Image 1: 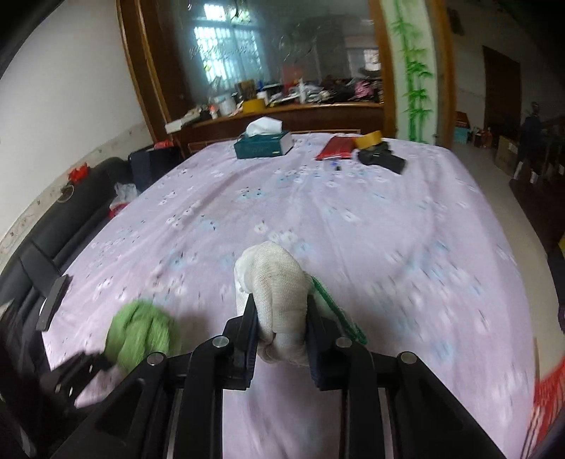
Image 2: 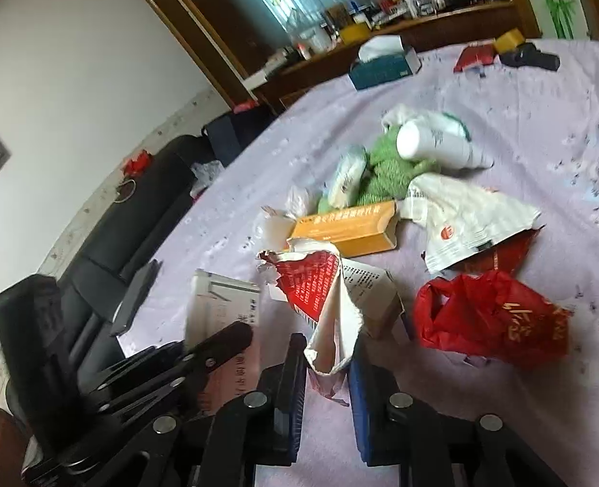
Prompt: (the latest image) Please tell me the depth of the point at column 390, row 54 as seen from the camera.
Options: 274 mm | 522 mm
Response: 522 mm

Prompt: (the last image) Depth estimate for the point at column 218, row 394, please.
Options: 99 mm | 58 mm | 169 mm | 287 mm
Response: 169 mm

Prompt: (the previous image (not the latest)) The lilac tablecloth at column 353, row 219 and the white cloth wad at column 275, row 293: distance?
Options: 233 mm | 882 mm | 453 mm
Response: 233 mm

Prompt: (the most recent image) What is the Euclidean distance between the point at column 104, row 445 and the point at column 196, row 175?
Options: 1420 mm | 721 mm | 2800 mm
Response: 1420 mm

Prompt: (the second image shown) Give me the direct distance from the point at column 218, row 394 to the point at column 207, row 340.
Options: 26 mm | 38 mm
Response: 38 mm

